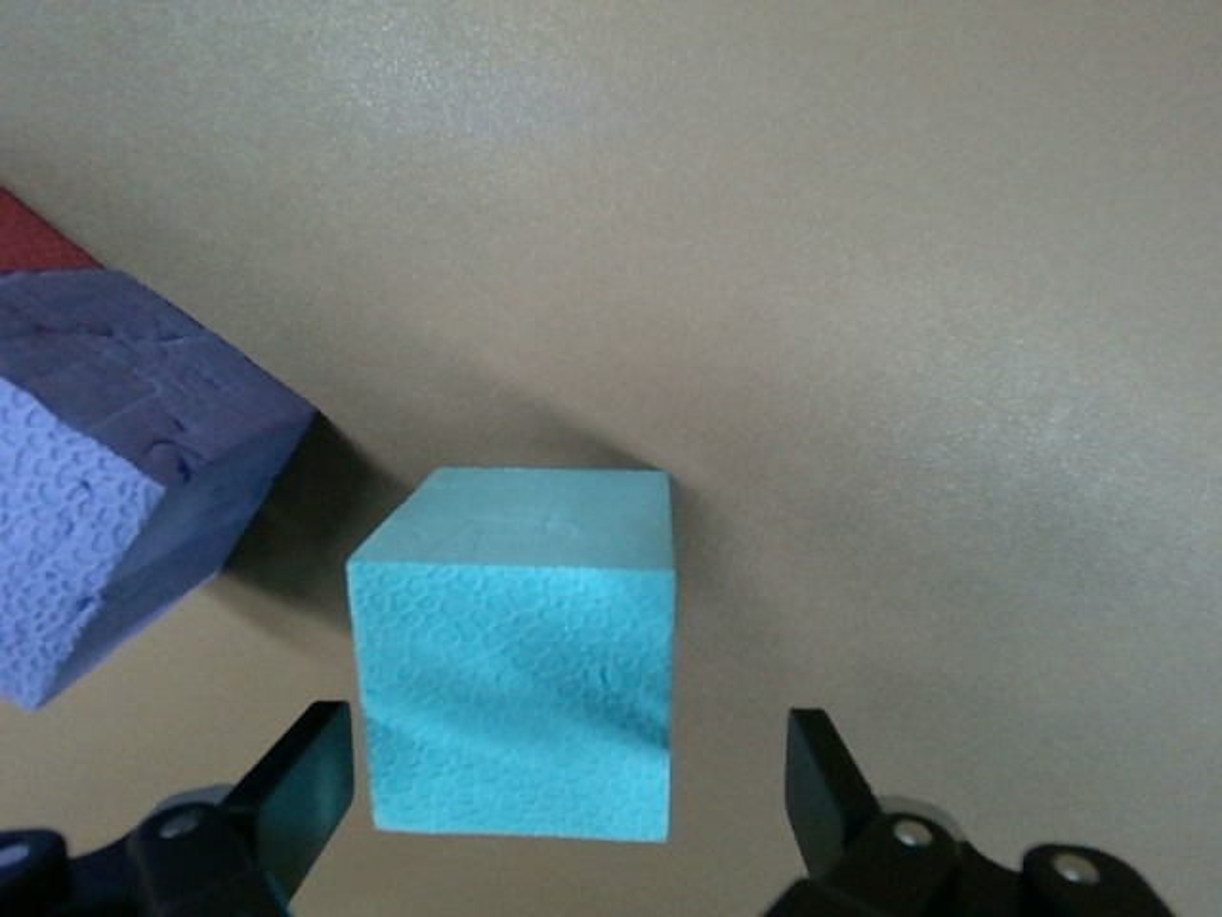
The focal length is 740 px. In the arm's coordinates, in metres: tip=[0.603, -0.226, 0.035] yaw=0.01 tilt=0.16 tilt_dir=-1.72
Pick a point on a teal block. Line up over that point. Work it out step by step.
Teal block: at (520, 658)
Spot straight below the gripper: (570, 746)
Gap right in the picture ≈ -0.007 m
Gap up in the picture ≈ 0.034 m
Picture right, in the arm's axes = (cos(yaw), sin(yaw)) = (cos(0.01), sin(0.01)) = (1.000, 0.010)
Picture up, in the arm's axes = (-sin(yaw), cos(yaw)) = (-0.010, 1.000)
Move = gap right × picture right + gap up × picture up = -0.007 × (1.000, 0.010) + 0.034 × (-0.010, 1.000) = (-0.007, 0.034) m
New position = tip + move = (0.603, -0.226) + (-0.007, 0.034) = (0.596, -0.192) m
Length of the move = √((-0.007)² + 0.034²) = 0.035 m
Already lined up (within 0.02 m)? 0.035 ≥ 0.02, so no
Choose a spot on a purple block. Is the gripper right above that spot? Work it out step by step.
Purple block: at (115, 497)
Spot straight below the gripper: (570, 746)
Gap right in the picture ≈ -0.076 m
Gap up in the picture ≈ 0.066 m
Picture right, in the arm's axes = (cos(yaw), sin(yaw)) = (cos(0.01), sin(0.01)) = (1.000, 0.010)
Picture up, in the arm's axes = (-sin(yaw), cos(yaw)) = (-0.010, 1.000)
Move = gap right × picture right + gap up × picture up = -0.076 × (1.000, 0.010) + 0.066 × (-0.010, 1.000) = (-0.077, 0.065) m
New position = tip + move = (0.603, -0.226) + (-0.077, 0.065) = (0.526, -0.161) m
Length of the move = √((-0.077)² + 0.065²) = 0.101 m
Lined up (within 0.02 m)? 0.101 ≥ 0.02, so no
